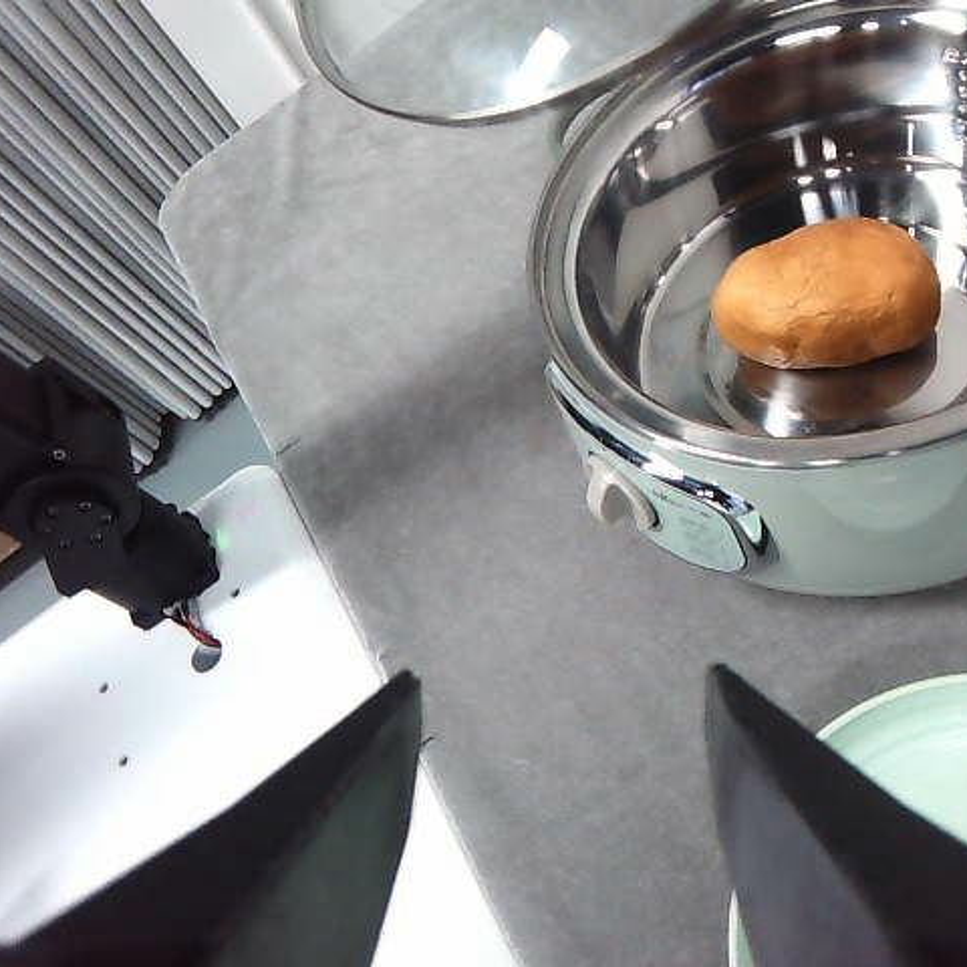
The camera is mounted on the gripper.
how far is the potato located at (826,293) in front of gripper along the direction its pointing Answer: Approx. 26.5 centimeters.
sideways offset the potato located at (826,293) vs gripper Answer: It comes to 10.8 centimeters right.
